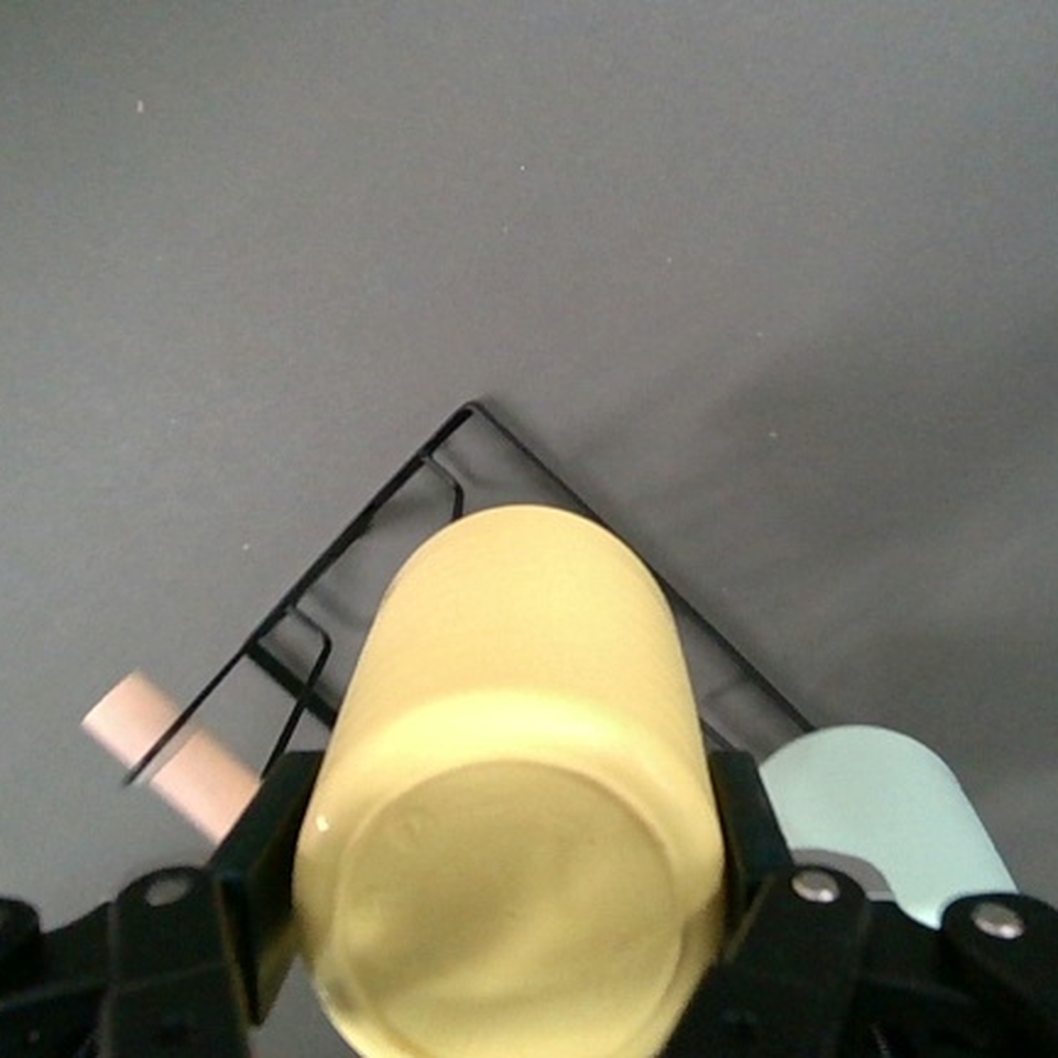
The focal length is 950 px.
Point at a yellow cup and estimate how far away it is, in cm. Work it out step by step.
Pixel: (508, 880)
Edges: (319, 782), (709, 782)
Apparent size = 709 - 319 = 390 px
True size: about 5.6 cm
Depth = focal length * true size / apparent size = 950 * 5.6 / 390 = 13.6 cm
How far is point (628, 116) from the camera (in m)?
0.328
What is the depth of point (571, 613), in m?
0.162
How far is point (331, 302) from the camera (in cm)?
34.2
